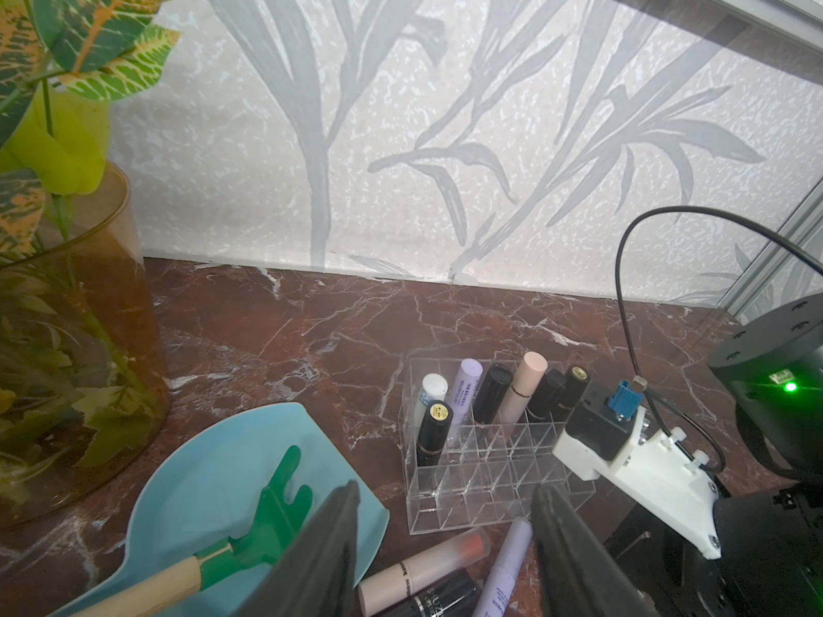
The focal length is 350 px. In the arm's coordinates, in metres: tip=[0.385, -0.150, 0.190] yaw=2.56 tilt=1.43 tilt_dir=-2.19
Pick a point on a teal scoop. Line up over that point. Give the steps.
Teal scoop: at (207, 508)
Where the gripper would land: below the image
Gap right in the image ≈ -0.119 m
Gap up in the image ≈ 0.069 m
Image right, in the arm's axes = (cos(yaw), sin(yaw)) = (cos(2.56), sin(2.56)) = (-0.836, 0.549)
Image up, in the arm's axes = (-sin(yaw), cos(yaw)) = (-0.549, -0.836)
Move = gap right × image right + gap up × image up = -0.119 × (-0.836, 0.549) + 0.069 × (-0.549, -0.836) = (0.062, -0.123) m
Goal = tip + move = (0.385, -0.150) + (0.062, -0.123) = (0.447, -0.273) m
Length of the move = √(0.062² + (-0.123)²) = 0.138 m
Lined up already (within 0.02 m)? 0.138 ≥ 0.02, so no
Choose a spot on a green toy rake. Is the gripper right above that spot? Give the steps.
Green toy rake: at (272, 508)
Where the gripper would land: below the image
Gap right in the image ≈ -0.077 m
Gap up in the image ≈ 0.069 m
Image right, in the arm's axes = (cos(yaw), sin(yaw)) = (cos(2.56), sin(2.56)) = (-0.836, 0.549)
Image up, in the arm's axes = (-sin(yaw), cos(yaw)) = (-0.549, -0.836)
Move = gap right × image right + gap up × image up = -0.077 × (-0.836, 0.549) + 0.069 × (-0.549, -0.836) = (0.026, -0.100) m
Goal = tip + move = (0.385, -0.150) + (0.026, -0.100) = (0.411, -0.250) m
Length of the move = √(0.026² + (-0.100)²) = 0.103 m
Lined up (within 0.02 m)? 0.103 ≥ 0.02, so no
